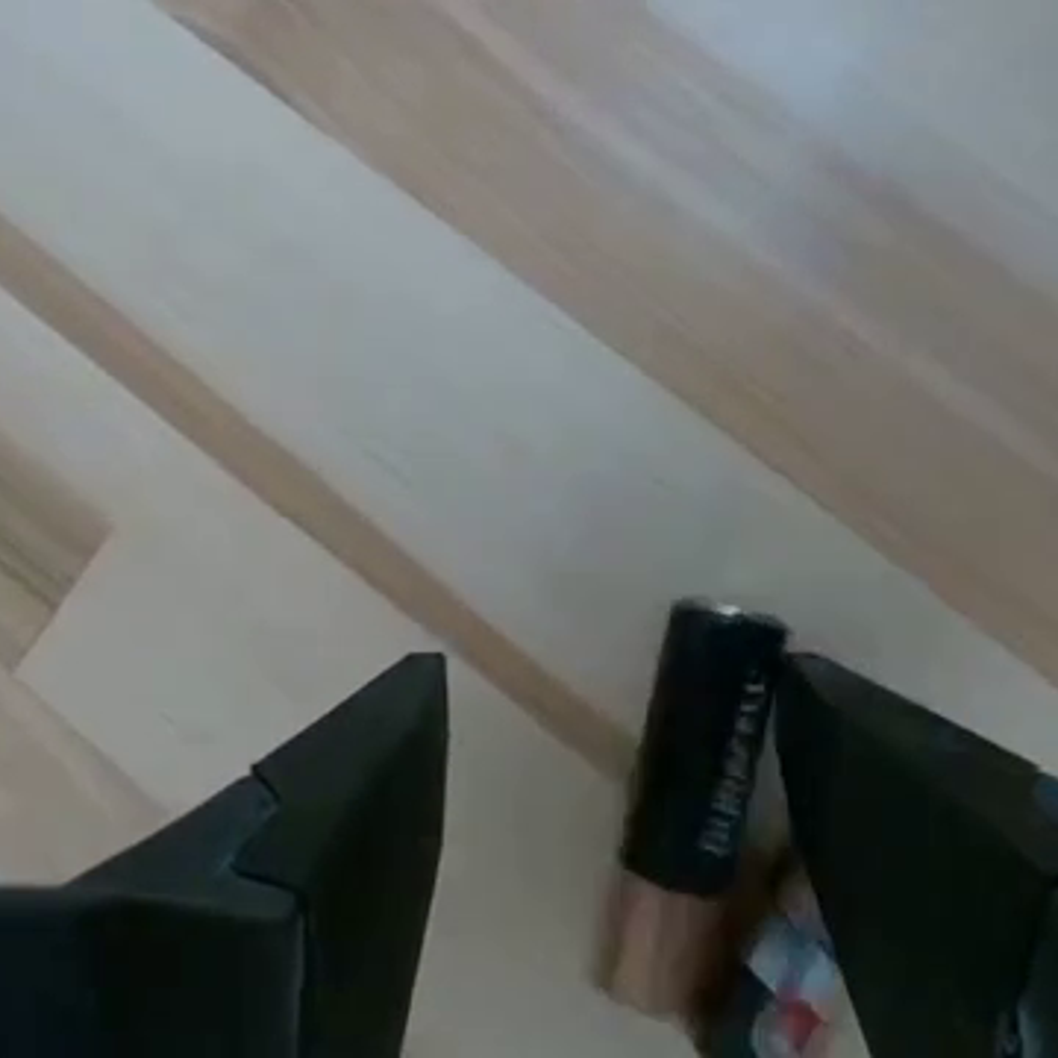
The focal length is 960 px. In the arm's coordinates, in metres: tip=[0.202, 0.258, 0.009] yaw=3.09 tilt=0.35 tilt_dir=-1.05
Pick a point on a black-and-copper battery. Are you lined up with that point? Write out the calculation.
Black-and-copper battery: at (695, 780)
Spot straight below the gripper: (627, 660)
Offset right in the image: about 0.009 m
Offset up in the image: about -0.012 m
Image right, in the arm's axes = (cos(yaw), sin(yaw)) = (cos(3.09), sin(3.09)) = (-0.999, 0.052)
Image up, in the arm's axes = (-sin(yaw), cos(yaw)) = (-0.052, -0.999)
Move = offset right * image right + offset up * image up = 0.009 * (-0.999, 0.052) + (-0.012) * (-0.052, -0.999) = (-0.008, 0.012) m
Goal = tip + move = (0.202, 0.258) + (-0.008, 0.012) = (0.194, 0.270) m
Length of the move = sqrt((-0.008)^2 + 0.012^2) = 0.014 m
Lined up (within 0.02 m)? 0.014 < 0.02, so yes
